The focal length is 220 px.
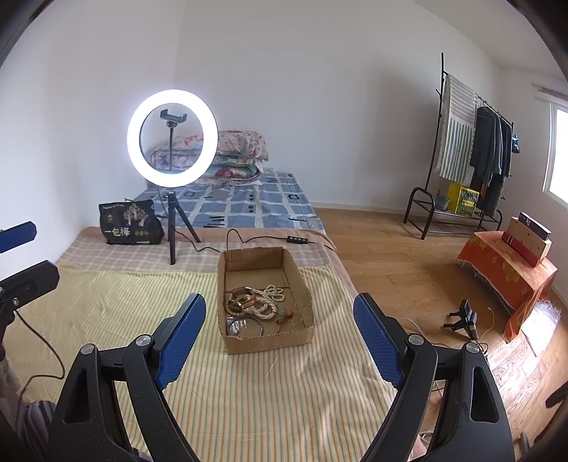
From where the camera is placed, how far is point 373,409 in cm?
24.7

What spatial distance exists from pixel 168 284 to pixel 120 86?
101.6 cm

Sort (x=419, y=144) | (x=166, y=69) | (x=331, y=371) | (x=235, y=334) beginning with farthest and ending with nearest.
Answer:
(x=419, y=144) → (x=166, y=69) → (x=235, y=334) → (x=331, y=371)

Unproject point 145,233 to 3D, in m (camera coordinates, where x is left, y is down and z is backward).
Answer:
(0.432, -0.009, -0.608)

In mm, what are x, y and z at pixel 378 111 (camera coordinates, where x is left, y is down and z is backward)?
(-857, -1072, -1520)

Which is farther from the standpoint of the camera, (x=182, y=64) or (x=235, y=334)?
(x=182, y=64)

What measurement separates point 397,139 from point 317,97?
825 mm

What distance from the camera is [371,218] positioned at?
1.814 metres

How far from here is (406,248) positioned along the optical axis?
1.389 meters

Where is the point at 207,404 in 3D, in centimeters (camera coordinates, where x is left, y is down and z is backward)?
(11.1, 26.0, -25.1)

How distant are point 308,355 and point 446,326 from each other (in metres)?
0.843

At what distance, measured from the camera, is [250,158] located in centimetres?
119.8

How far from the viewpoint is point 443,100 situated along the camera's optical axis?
1130 mm

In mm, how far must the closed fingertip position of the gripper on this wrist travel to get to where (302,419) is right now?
268

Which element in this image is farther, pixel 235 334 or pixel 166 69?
pixel 166 69

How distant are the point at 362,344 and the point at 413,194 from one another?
1.759m

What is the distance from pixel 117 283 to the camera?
1.471ft

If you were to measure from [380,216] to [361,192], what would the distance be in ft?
0.937

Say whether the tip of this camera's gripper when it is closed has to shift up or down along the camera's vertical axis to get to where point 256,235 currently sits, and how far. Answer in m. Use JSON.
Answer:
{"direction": "up", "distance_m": 0.039}

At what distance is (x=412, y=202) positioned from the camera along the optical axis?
1.861 meters

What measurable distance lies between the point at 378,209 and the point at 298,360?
1.937 meters

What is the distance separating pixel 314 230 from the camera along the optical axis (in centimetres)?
80.9

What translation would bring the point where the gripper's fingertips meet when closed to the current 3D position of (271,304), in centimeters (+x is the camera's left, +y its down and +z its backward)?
(1.7, 10.5, -31.6)

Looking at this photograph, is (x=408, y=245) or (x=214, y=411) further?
(x=408, y=245)

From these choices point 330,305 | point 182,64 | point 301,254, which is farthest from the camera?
point 182,64

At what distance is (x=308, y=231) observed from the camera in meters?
0.798

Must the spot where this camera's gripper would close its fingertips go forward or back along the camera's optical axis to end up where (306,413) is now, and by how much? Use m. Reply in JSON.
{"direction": "forward", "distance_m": 0.123}
